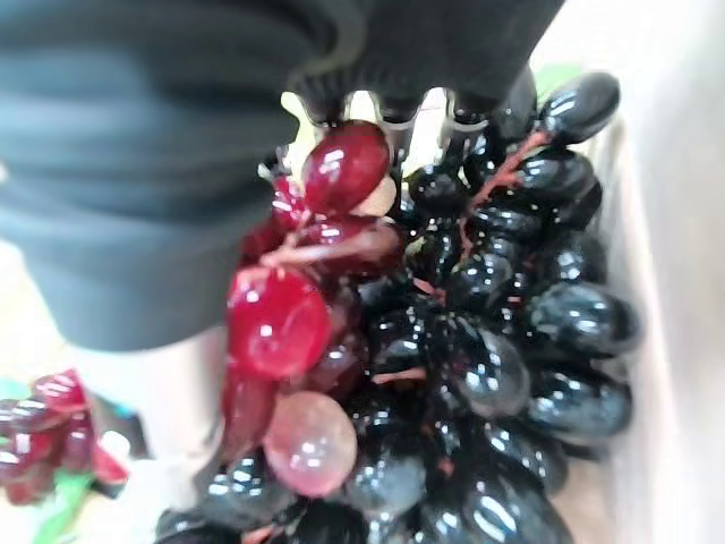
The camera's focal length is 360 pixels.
The camera is separated from the point at (205,492) by 8.1 centimetres.
The straight-line distance between the point at (480,35) and the point at (239,313) is 7.7 centimetres.
The distance from the point at (275,401) to the point at (205,492) is 2.6 centimetres.
The estimated depth of the point at (275,401) from the camera is 9.7 centimetres.
The estimated distance from the point at (164,170) to the point at (344,128) is 8.1 centimetres.
From where the picture was taken, the point at (321,57) is about 6.0 centimetres away.
Weighing the point at (164,170) against the point at (480,35) for camera distance, the nearer is the point at (164,170).
The z-distance from the camera to the point at (239,313) is 8.4 centimetres.
